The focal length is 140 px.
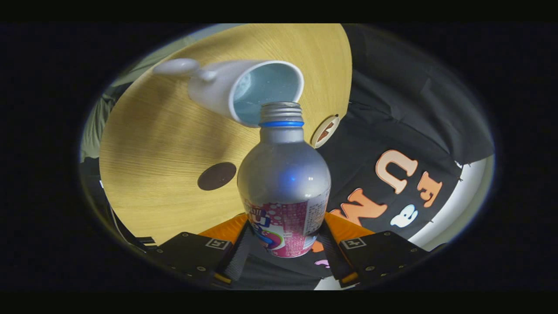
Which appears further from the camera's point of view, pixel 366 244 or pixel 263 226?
pixel 263 226

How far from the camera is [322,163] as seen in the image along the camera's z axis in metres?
0.095

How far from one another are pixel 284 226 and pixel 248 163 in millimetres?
58

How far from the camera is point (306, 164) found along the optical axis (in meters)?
0.086

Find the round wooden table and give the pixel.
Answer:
[165, 131]

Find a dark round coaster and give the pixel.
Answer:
(216, 176)

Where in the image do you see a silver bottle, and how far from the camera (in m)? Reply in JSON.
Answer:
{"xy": [283, 174], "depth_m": 0.081}

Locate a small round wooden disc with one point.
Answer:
[325,131]

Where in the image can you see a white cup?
[244,89]

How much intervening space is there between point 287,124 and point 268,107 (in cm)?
1.8

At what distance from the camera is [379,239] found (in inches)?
2.42

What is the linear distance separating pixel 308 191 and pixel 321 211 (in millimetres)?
31

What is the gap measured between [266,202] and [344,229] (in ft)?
0.233

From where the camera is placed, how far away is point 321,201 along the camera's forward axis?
0.091m

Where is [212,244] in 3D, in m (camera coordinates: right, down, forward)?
(-0.045, 0.062, 0.064)

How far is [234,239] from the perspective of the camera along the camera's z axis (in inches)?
3.19

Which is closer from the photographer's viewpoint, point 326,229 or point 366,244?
point 366,244

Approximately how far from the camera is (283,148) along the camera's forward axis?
88mm

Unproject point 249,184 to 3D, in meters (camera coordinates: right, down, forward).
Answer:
(-0.022, 0.019, 0.087)

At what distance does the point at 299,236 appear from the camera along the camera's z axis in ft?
0.320

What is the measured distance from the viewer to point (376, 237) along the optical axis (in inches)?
2.52
